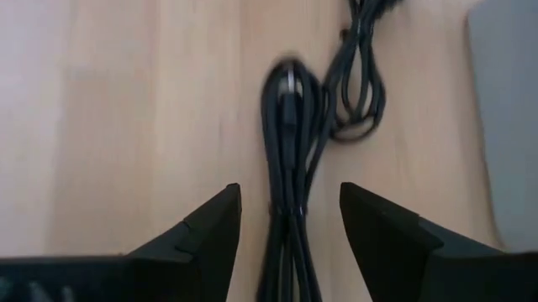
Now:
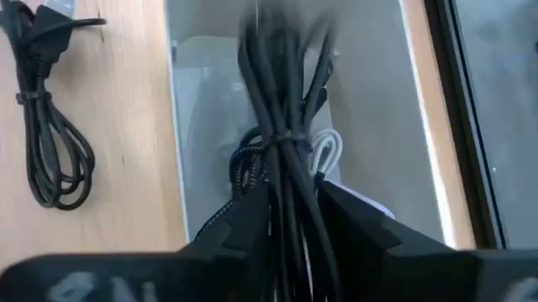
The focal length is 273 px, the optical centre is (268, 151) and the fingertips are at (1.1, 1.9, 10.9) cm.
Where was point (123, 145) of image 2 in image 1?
[420, 93]
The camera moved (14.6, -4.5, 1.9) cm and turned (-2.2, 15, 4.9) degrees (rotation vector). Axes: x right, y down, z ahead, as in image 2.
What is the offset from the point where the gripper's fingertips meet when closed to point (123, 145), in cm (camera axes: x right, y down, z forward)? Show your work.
Same point in image 1: (420, 93)
Lens distortion: small
Without the rotation = (420, 93) rotated by (2.2, -15, -4.9) degrees = (332, 79)
Disparity in x = 332 - 123 = 209 px
Pixels from centre = 332 - 268 = 64 px
Depth = (focal length · move right - pixels from centre · move ahead) / disparity = (273 · 14.6 - 64 · 1.9) / 209 = (3985.8 - 121.6) / 209 = 3864.2 / 209 = 18.5 cm
Right of the camera = (x - centre x) · depth / focal length = (123 - 268) · 18.5 / 273 = -9.8 cm
Down from the camera = (y - centre y) · depth / focal length = (145 - 151) · 18.5 / 273 = -0.4 cm
From the fingertips = (right, down, depth) - fingertips = (-9.8, -0.4, 18.5) - (1.1, 1.9, 10.9) = (-10.9, -2.3, 7.6) cm
Would the fingertips close on that exact spot? no
